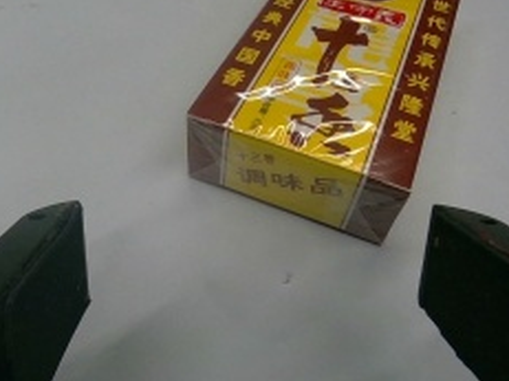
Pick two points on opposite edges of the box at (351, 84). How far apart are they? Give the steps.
Physical size ≈ 5.7 cm
Edges: (232, 52), (430, 106)
Size in pixels = √((430 − 232)² + (106 − 52)²) = 205 px
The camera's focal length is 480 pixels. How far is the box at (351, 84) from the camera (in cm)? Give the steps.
Distance = focal length × physical size / size in pixels = 480 × 5.7 / 205 = 13.3 cm
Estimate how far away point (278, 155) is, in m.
0.120
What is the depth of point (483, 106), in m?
0.165
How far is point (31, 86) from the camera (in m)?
0.166
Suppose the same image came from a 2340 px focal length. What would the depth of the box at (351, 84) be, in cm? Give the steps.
Distance = focal length × physical size / size in pixels = 2340 × 5.7 / 205 = 65.1 cm
